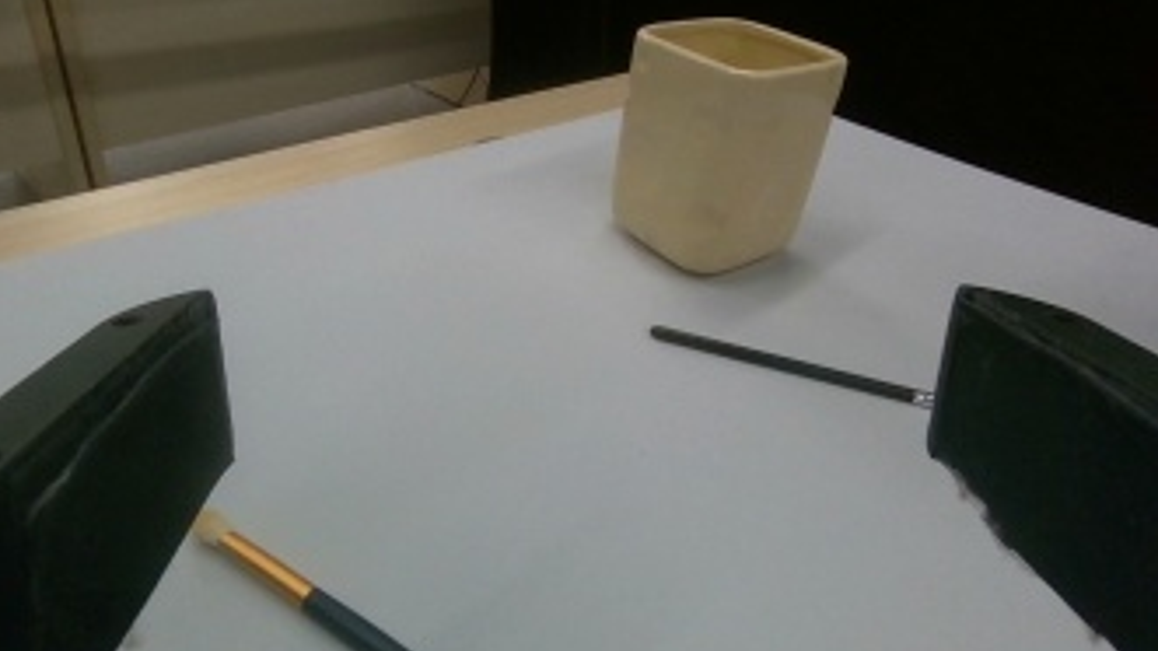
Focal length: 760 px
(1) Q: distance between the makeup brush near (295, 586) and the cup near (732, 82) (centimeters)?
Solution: Around 26.3cm, point to point.
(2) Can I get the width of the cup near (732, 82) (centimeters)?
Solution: About 9.7cm, judging by the image.
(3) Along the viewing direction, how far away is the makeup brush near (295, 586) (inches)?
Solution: Depth: 8.7in.
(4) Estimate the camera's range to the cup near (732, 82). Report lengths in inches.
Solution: About 13.1in from the camera.
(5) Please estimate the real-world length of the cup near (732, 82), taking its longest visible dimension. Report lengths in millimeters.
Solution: Maybe 137mm.
